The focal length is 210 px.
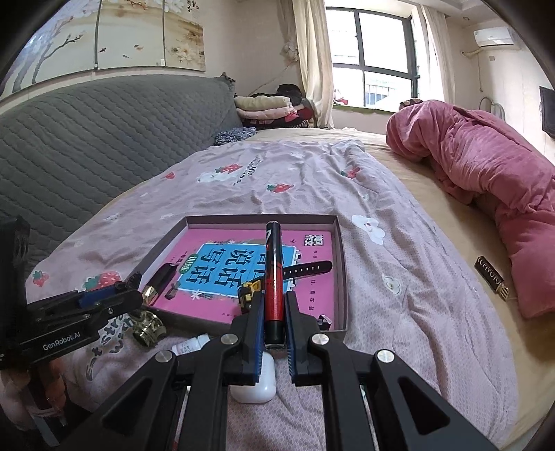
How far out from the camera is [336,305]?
23.5 centimetres

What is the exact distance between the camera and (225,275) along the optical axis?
301mm

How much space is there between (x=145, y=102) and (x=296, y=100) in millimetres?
1842

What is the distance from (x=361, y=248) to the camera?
1.040 ft

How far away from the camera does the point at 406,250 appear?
0.309 m

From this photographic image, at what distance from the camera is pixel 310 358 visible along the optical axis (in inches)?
2.86

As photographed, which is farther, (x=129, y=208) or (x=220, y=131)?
(x=220, y=131)

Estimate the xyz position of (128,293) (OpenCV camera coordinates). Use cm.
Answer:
(-13.3, 4.6, 15.6)

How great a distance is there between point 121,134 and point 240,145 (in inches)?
24.20

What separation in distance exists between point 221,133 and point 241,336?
63.22 inches

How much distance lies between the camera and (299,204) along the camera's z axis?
1.573 ft

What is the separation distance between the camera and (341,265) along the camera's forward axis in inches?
10.45

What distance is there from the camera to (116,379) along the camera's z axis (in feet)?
0.534

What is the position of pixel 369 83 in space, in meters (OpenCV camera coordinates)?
(1.504, -2.553, 2.437)

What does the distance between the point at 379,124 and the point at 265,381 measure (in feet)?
10.103

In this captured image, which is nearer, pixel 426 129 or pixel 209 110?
pixel 426 129

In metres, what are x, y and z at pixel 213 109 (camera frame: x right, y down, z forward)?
(-0.457, -0.985, 1.305)

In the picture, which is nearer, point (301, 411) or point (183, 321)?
point (301, 411)

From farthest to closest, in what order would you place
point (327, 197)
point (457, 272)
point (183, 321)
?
point (327, 197) > point (457, 272) > point (183, 321)

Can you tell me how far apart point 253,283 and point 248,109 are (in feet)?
6.334

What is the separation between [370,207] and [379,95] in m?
3.428

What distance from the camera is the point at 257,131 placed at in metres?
1.672

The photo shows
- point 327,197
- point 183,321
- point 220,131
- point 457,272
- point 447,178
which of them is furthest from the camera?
point 220,131
